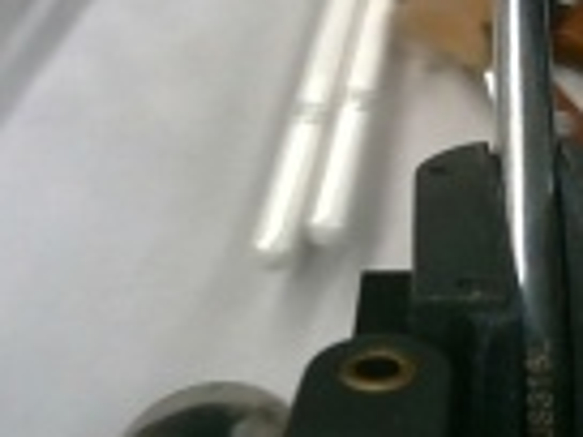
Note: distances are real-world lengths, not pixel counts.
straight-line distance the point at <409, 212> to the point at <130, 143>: 64 millimeters.
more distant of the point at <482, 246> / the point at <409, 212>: The point at <409, 212>.
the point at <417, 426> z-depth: 66 millimeters.
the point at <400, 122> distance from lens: 203 millimeters.
